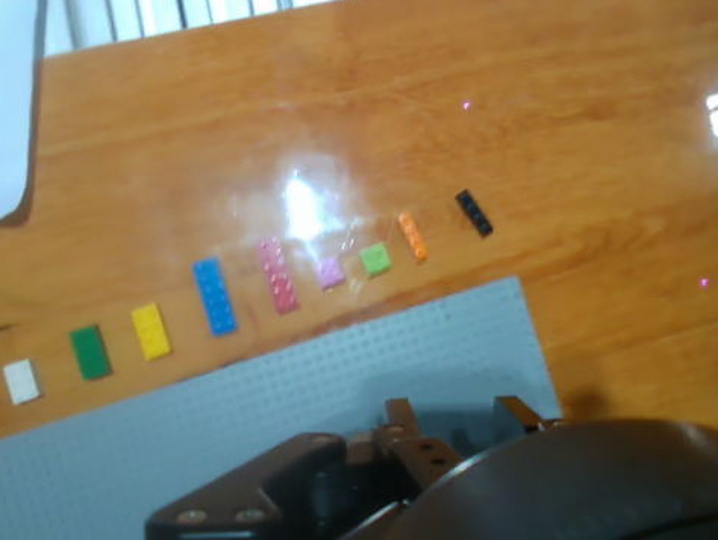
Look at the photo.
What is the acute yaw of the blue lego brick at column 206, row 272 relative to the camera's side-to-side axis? about 72°
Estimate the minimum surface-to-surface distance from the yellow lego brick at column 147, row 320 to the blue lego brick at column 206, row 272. about 0.027 metres
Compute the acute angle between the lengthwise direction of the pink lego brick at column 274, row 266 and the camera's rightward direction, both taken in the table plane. about 71°
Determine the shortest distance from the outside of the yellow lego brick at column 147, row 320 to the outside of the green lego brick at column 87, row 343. about 0.022 metres
